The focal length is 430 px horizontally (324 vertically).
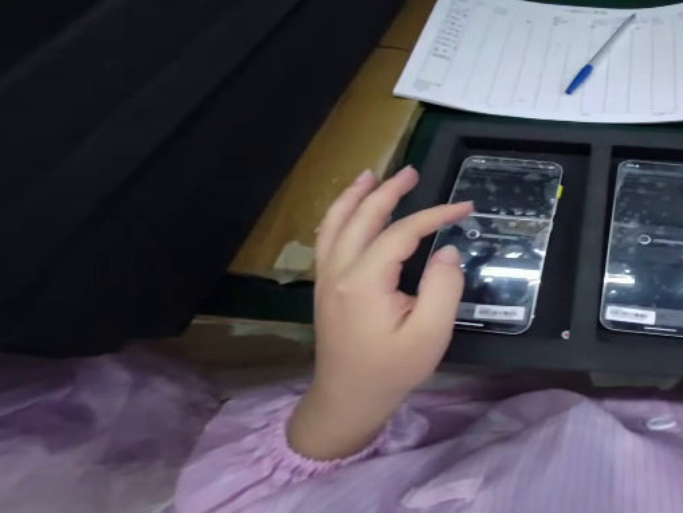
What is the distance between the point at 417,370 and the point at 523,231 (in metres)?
0.129

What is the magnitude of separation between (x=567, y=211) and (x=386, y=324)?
0.507 feet

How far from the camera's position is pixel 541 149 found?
29.2 centimetres

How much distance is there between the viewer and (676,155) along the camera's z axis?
9.62 inches

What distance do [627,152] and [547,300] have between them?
0.157 meters

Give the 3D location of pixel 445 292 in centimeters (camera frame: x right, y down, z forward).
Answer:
(4.4, 2.4, 21.5)

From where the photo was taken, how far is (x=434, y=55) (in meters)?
0.367

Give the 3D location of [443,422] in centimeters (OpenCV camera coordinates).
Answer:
(8.6, 19.4, 42.0)

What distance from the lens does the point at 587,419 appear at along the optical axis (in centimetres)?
22.3

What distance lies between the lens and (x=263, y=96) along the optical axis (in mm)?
306

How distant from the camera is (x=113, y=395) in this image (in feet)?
1.823

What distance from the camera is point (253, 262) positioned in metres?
0.351

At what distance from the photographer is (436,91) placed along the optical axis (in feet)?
1.160

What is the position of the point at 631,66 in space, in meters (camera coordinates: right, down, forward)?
(0.234, -0.226, 0.302)

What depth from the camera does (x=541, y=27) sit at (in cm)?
36.1
